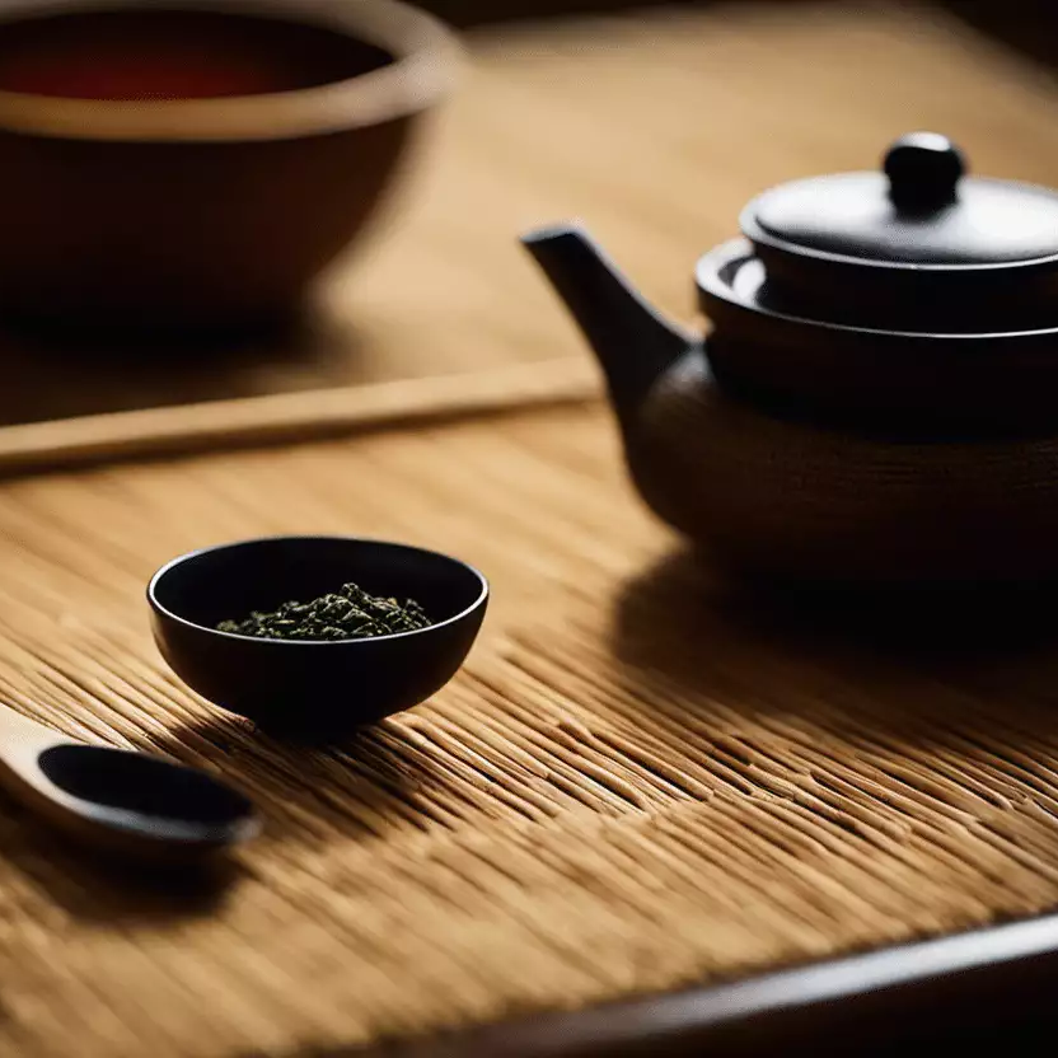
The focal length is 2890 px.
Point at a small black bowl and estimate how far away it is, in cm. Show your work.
Pixel: (324, 664)
Opposite edges: (154, 630), (476, 630)
Size in pixels = 476 − 154 = 322 px
Physical size ≈ 6.8 cm
Distance from the camera = focal length × physical size / size in pixels = 2890 × 6.8 / 322 = 61.0 cm
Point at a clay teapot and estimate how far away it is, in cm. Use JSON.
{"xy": [912, 387], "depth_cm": 63.7}
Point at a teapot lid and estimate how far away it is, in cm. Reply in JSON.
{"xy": [926, 215], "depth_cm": 64.7}
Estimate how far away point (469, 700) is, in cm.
64.2
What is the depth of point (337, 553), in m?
0.64
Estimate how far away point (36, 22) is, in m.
0.93
